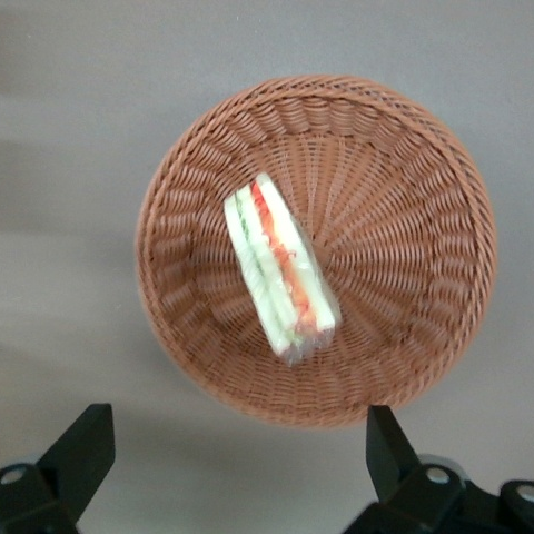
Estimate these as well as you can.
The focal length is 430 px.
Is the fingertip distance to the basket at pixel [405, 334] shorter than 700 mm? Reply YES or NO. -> YES
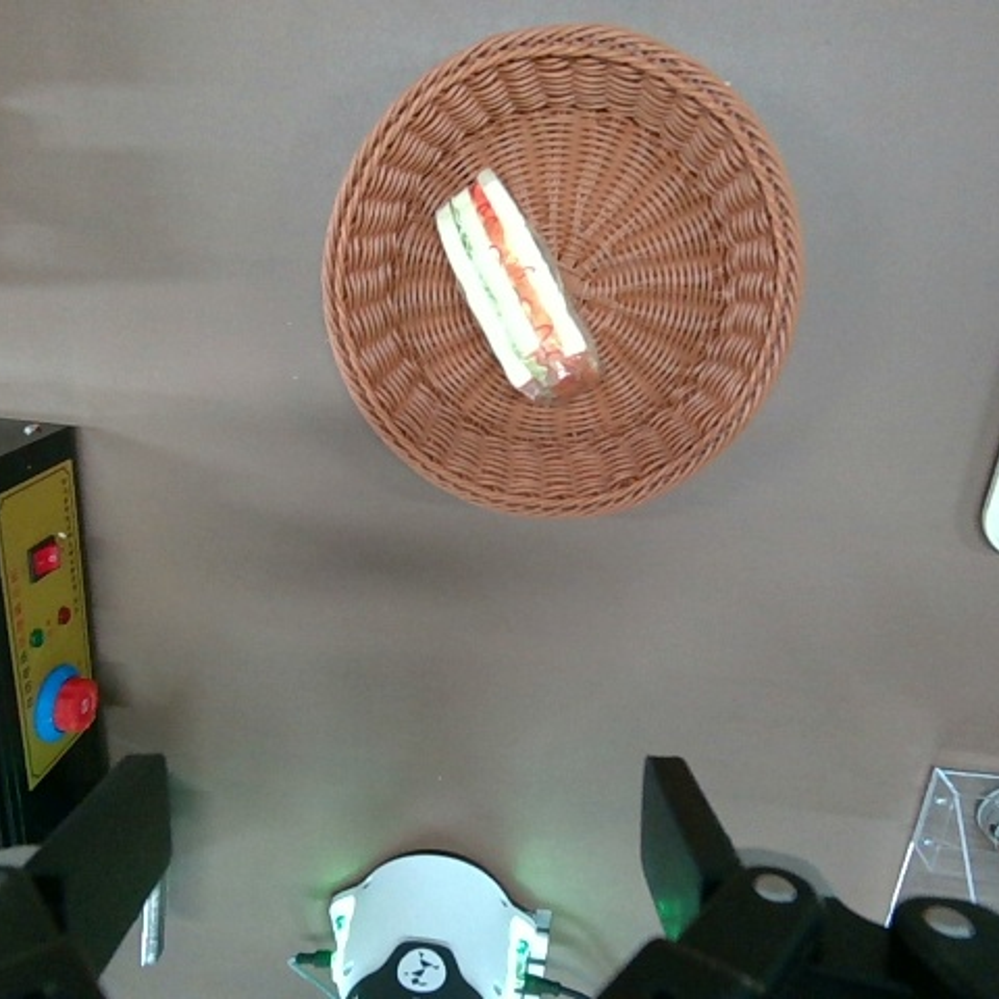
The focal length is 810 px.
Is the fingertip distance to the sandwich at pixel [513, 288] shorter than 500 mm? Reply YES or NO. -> YES
